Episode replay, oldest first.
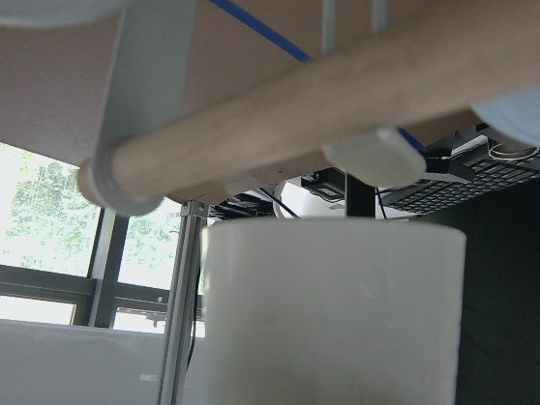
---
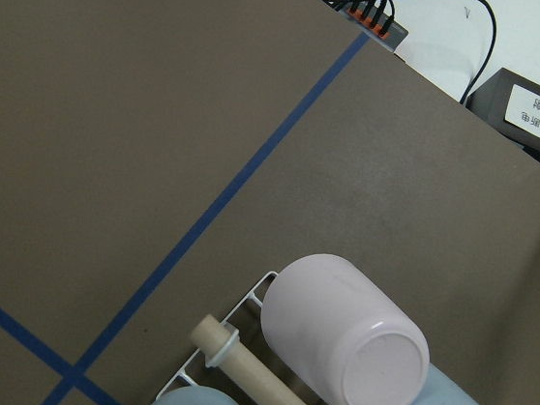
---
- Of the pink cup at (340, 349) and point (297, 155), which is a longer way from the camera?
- point (297, 155)
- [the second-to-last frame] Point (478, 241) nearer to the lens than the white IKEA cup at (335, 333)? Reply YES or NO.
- NO
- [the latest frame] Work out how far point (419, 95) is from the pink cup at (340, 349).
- 30.1 centimetres
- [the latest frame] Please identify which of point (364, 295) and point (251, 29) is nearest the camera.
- point (364, 295)
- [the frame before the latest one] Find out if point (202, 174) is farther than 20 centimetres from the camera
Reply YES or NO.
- NO
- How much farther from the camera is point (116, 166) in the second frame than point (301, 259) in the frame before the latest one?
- 29.3 centimetres
